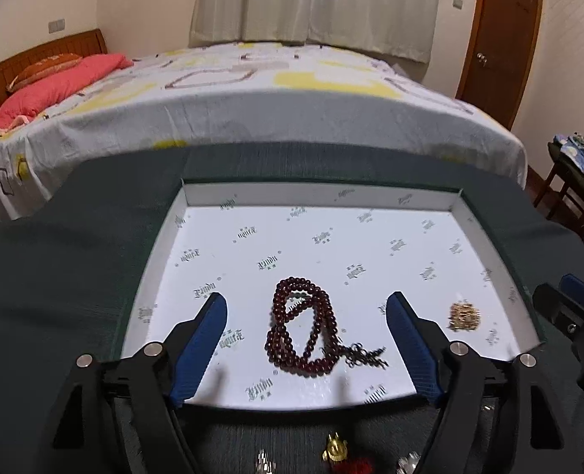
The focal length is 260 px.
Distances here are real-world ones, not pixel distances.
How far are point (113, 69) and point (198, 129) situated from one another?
3.909 ft

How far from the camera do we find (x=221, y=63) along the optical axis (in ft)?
2.316

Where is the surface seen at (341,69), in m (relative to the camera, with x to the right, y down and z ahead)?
(0.138, -0.489, 0.638)

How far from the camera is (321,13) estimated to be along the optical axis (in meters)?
1.203

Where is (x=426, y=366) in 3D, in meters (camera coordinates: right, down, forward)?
(0.042, 0.041, 0.067)

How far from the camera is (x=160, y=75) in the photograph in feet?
2.102

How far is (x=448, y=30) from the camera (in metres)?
1.207

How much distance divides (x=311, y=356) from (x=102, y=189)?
0.368 meters

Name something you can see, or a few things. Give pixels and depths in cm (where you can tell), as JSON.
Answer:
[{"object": "dark red bead necklace", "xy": [303, 329]}, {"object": "shallow white-lined tray", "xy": [468, 207], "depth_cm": 25.5}, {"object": "bed", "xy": [265, 97], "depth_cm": 40.9}]

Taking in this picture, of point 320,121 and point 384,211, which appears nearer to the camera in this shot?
point 384,211

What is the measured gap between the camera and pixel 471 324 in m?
0.178

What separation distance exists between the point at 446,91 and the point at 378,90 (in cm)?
178.8

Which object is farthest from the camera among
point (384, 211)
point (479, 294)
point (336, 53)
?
point (336, 53)

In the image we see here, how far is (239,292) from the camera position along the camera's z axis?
20.4 cm

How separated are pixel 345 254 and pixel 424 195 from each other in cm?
12.9

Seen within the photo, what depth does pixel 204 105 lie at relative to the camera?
1.356ft

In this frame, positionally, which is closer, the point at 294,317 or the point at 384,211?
the point at 294,317

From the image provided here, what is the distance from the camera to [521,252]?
24.3 centimetres
